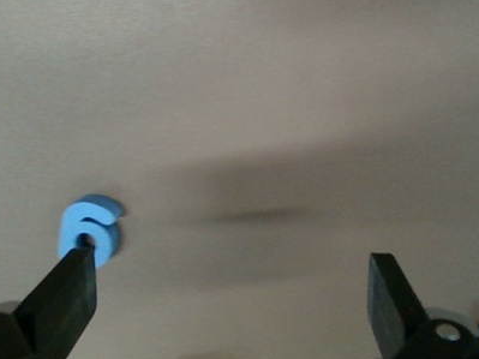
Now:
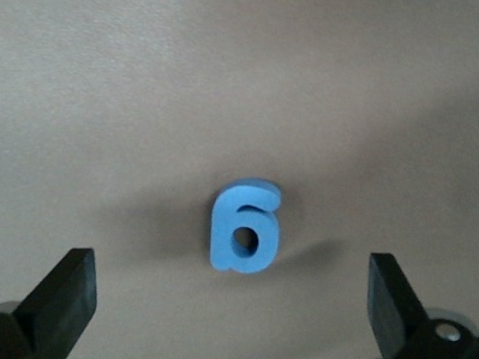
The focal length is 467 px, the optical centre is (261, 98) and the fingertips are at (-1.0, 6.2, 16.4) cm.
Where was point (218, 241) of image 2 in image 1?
[65, 240]
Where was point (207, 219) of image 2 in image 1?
[62, 220]
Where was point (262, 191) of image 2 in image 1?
[101, 209]
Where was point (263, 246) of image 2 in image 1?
[99, 250]
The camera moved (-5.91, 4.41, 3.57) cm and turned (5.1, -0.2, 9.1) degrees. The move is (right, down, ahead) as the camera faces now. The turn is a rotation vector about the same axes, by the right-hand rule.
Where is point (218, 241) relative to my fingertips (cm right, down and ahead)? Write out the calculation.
Match in image 1: (65, 240)
Lens distortion: small
Without the rotation = (65, 240) rotated by (-5.1, 0.2, -9.1) degrees = (89, 317)
Disparity in x = 89 - 218 = -129 px
Pixels from centre = 89 - 261 = -172 px
Depth = (focal length * move right - pixels from centre * move ahead) / disparity = (467 * (-5.91) - (-172) * 3.57) / (-129) = (-2759.97 - (-614.04)) / (-129) = -2145.93 / (-129) = 16.6 cm
Right of the camera = (x - centre x) * depth / focal length = (218 - 261) * 16.6 / 467 = -1.5 cm
Down from the camera = (y - centre y) * depth / focal length = (241 - 98) * 16.6 / 467 = 5.1 cm
Offset = (right, down, depth) - fingertips = (-1.5, 5.1, 16.6) - (-1.0, 6.2, 16.4) = (-0.5, -1.1, 0.2) cm
Is that point where the fingertips would close? maybe
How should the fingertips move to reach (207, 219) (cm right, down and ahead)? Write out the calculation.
Match in image 1: (62, 220)
Lens distortion: small
Without the rotation = (62, 220) rotated by (-5.1, 0.2, -9.1) degrees = (84, 296)
Disparity in x = 84 - 207 = -123 px
Pixels from centre = 84 - 261 = -177 px
Depth = (focal length * move right - pixels from centre * move ahead) / disparity = (467 * (-5.91) - (-177) * 3.57) / (-123) = (-2759.97 - (-631.89)) / (-123) = -2128.08 / (-123) = 17.3 cm
Right of the camera = (x - centre x) * depth / focal length = (207 - 261) * 17.3 / 467 = -2.0 cm
Down from the camera = (y - centre y) * depth / focal length = (219 - 98) * 17.3 / 467 = 4.5 cm
Offset = (right, down, depth) - fingertips = (-2.0, 4.5, 17.3) - (-1.0, 6.2, 16.4) = (-1.0, -1.7, 0.9) cm
Is that point where the fingertips would close? maybe
